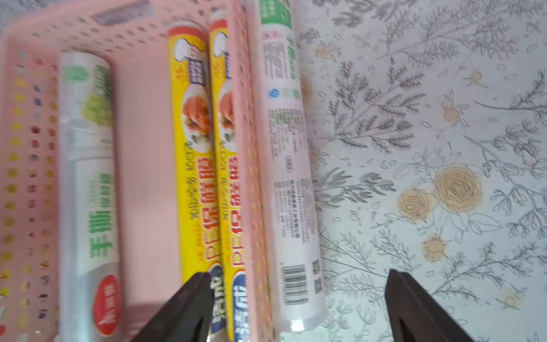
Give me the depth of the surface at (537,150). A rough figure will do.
~20 cm.
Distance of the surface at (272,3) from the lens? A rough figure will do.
~23 cm.
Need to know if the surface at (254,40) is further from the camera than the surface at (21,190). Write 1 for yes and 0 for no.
0
